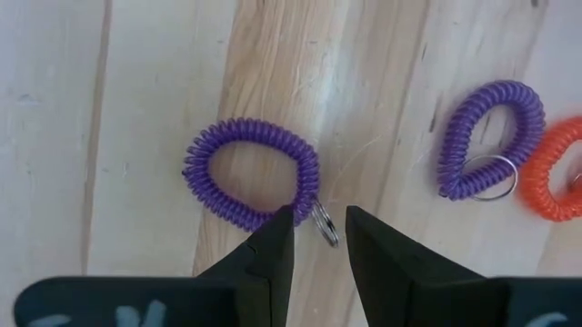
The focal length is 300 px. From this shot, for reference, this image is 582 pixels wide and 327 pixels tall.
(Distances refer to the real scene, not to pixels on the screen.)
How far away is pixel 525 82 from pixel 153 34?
16.2 cm

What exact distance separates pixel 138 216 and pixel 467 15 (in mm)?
164

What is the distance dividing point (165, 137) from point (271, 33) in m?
0.060

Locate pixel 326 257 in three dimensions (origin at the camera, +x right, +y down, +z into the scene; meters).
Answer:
(0.016, 0.043, 0.138)

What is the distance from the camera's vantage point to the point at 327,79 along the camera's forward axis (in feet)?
0.403

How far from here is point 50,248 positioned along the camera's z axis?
12.1 centimetres

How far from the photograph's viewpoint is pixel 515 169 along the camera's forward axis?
0.133 m

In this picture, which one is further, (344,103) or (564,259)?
(564,259)

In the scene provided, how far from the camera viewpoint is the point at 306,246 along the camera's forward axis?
0.445 ft

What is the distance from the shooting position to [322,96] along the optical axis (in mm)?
124

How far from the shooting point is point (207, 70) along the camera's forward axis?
116 millimetres

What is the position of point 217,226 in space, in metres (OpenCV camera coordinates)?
(-0.032, 0.027, 0.129)

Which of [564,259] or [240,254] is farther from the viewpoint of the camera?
[564,259]

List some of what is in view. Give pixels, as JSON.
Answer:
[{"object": "metal ring", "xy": [324, 225]}]

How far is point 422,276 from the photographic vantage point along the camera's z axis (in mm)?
59

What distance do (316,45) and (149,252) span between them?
113 millimetres

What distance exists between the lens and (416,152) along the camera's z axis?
0.440ft

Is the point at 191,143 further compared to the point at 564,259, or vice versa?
the point at 564,259
